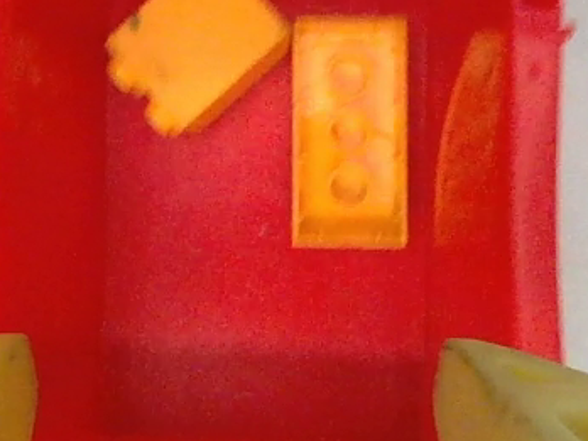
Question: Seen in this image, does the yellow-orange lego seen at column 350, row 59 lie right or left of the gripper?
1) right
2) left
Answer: 1)

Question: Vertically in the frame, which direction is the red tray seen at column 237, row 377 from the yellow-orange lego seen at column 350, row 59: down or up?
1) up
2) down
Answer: 2)

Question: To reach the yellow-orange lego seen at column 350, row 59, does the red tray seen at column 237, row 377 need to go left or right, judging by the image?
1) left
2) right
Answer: 2)

